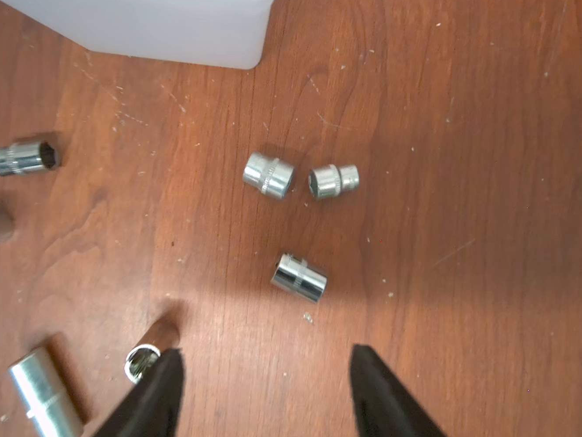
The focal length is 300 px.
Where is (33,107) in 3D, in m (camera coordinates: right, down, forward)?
(-0.141, -0.056, 0.147)

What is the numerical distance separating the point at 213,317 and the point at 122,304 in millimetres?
50

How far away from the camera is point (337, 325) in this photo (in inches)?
6.66

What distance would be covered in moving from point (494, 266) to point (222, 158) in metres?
0.161

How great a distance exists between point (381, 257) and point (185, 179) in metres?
0.114

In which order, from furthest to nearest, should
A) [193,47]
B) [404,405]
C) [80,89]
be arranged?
[80,89]
[193,47]
[404,405]

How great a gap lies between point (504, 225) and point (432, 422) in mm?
142

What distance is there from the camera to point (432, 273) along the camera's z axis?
0.567ft

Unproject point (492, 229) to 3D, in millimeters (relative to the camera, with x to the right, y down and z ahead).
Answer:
(111, 5, 174)

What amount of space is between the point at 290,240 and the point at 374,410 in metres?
0.091

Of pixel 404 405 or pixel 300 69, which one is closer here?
pixel 404 405

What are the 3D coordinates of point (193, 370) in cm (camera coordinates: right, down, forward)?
(-5.4, 7.7, 16.3)

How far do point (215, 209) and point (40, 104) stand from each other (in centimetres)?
10.9

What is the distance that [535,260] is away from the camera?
0.583ft

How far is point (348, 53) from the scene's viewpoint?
15.9 cm

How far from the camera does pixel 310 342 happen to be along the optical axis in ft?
0.552

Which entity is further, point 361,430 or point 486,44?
point 486,44

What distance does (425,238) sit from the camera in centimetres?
17.1

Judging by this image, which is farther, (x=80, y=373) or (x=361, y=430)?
(x=80, y=373)

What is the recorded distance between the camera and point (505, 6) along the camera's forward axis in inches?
6.52

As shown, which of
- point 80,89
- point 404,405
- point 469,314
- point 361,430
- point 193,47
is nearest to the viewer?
point 404,405

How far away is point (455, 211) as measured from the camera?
171 millimetres

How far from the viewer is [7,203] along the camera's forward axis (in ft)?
0.492
